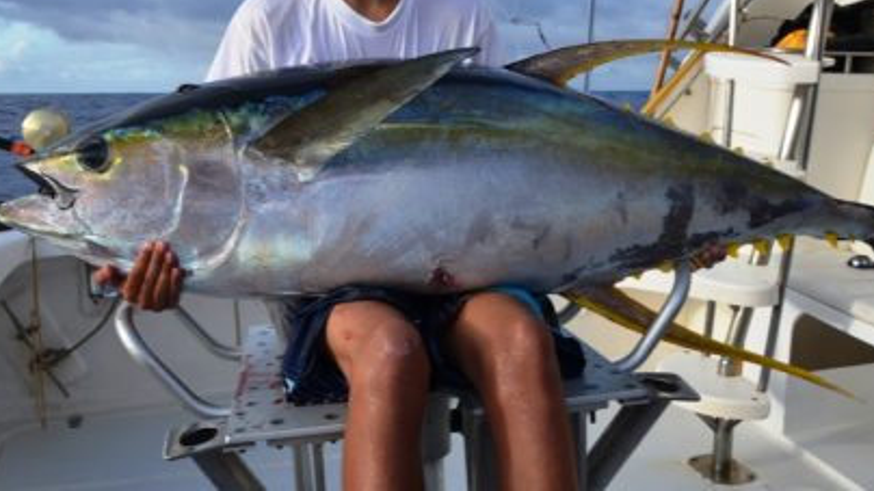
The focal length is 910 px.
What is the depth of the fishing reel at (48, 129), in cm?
225.2
